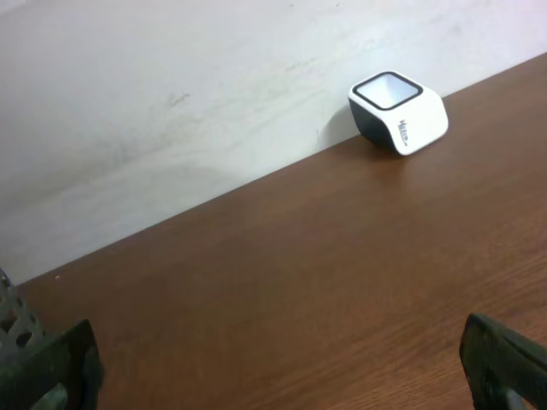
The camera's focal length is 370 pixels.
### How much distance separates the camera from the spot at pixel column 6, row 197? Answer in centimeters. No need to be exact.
60 centimeters.

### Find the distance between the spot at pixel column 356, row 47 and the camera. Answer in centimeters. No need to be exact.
58 centimeters.

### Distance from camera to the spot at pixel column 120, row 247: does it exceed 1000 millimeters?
No.

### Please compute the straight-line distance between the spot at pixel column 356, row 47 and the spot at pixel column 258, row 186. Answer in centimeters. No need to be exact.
27 centimeters.

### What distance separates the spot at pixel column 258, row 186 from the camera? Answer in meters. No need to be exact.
0.62 meters.

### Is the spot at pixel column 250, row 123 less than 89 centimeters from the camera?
Yes.

